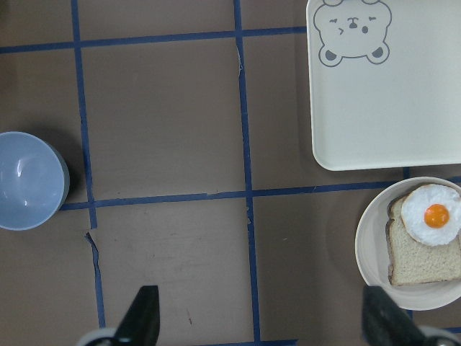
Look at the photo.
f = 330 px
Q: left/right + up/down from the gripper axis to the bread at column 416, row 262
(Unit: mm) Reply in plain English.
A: To line the gripper up with the bread at column 416, row 262 in its own frame, it should move 256 mm to the right and 110 mm down.
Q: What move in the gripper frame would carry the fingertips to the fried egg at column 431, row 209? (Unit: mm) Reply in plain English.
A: Move the gripper 271 mm to the right, 29 mm down and 320 mm forward.
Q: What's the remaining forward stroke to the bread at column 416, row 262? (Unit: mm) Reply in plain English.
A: 323 mm forward.
